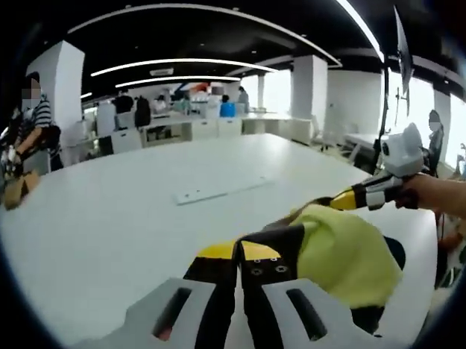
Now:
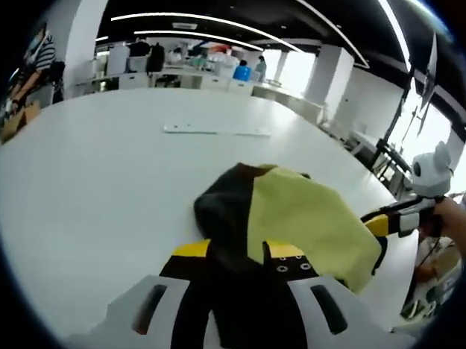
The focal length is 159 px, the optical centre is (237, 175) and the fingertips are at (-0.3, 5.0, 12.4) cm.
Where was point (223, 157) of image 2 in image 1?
[238, 218]
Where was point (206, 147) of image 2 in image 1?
[221, 212]
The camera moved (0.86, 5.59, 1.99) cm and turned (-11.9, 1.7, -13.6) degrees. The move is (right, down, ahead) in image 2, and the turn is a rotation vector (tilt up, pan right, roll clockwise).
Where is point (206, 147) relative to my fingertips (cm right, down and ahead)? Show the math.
Same point in image 1: (221, 212)
Lens distortion: too large to triangulate
Depth ≈ 31.3 cm
Right of the camera ≈ -6.1 cm
Down from the camera ≈ -5.7 cm
From the fingertips = (right, down, depth) - fingertips = (-6.1, -5.7, 31.3) - (-0.3, 5.0, 12.4) = (-5.8, -10.7, 18.9) cm
Between the fingers? no
